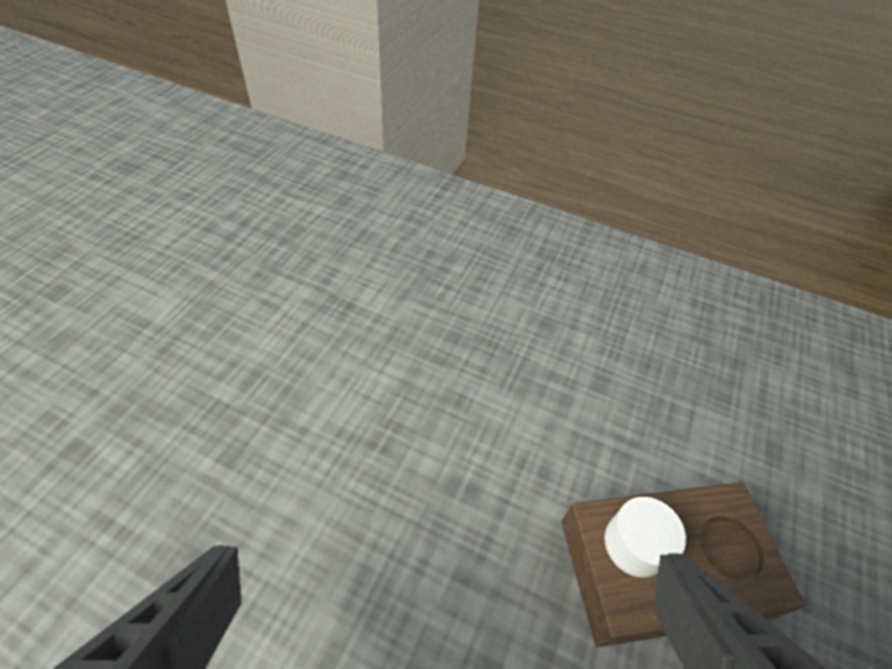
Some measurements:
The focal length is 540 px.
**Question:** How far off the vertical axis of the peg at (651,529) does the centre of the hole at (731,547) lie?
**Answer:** 34mm

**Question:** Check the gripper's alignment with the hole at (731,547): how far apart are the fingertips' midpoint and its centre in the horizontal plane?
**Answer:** 105mm

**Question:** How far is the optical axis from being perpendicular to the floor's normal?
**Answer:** 52°

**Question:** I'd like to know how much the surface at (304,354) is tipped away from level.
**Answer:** 0°

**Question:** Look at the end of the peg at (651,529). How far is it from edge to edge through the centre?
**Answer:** 22mm

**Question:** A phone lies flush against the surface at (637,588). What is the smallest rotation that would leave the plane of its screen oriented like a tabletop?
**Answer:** 0°

